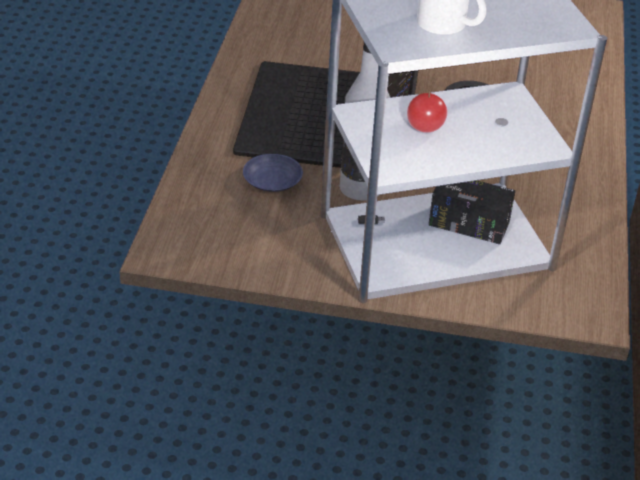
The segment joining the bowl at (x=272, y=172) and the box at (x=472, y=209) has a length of 0.38 meters.
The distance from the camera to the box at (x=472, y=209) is 2.07 meters.
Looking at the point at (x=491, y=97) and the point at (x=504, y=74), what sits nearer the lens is the point at (x=491, y=97).
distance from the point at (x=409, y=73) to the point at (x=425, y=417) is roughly 0.78 meters
